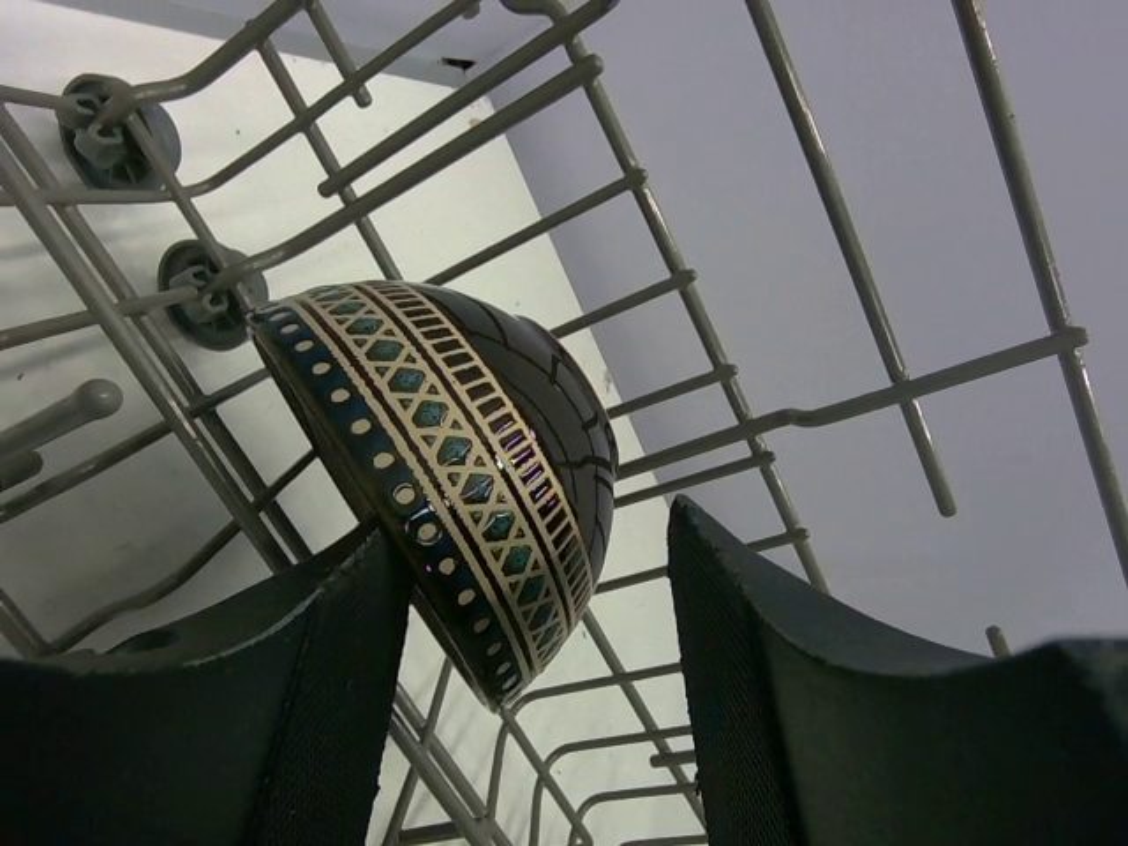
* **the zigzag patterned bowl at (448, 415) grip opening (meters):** 0.083
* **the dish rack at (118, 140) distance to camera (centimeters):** 19.8
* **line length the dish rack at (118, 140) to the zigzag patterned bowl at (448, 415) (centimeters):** 15.5
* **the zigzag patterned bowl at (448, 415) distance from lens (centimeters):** 12.6
